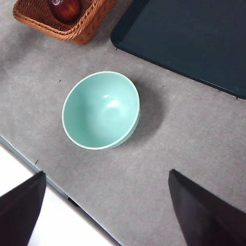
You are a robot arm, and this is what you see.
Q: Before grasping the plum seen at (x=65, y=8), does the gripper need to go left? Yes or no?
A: Yes.
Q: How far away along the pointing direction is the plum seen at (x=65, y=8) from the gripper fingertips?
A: 39.0 cm.
